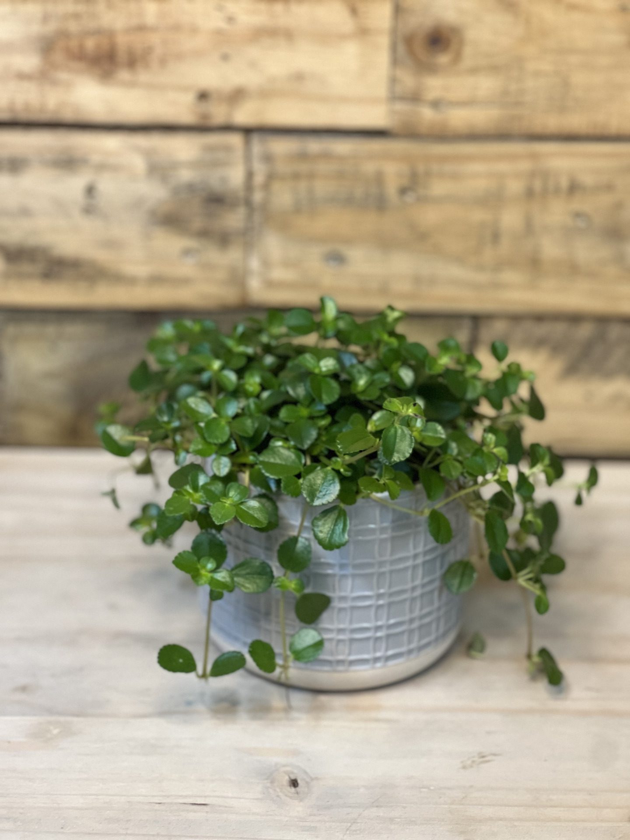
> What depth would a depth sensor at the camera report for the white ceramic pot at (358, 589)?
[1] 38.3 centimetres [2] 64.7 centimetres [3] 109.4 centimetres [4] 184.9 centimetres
[2]
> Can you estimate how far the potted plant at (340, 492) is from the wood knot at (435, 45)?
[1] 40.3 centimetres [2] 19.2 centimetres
[1]
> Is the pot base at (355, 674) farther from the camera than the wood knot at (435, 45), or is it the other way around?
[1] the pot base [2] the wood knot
[2]
